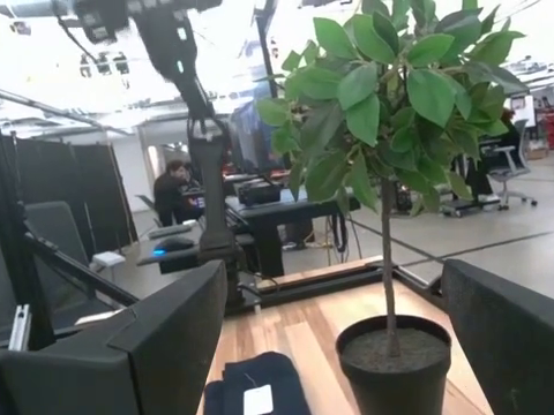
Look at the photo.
Where along the depth axis is the spot at pixel (95, 111), counting from the camera (inches)? Digits only.
169.7

Okay, how far behind the spot at pixel (407, 178) does the spot at pixel (517, 201) sit (inches)? Digits only.
175.9

How much greater is the camera distance to the spot at pixel (345, 161) than to the spot at pixel (149, 349) (inches)? Digits only.
9.0

Estimate how far the spot at pixel (517, 201) lies from the spot at pixel (345, 161) in the physical scene. Use inches. Digits only.
214.7

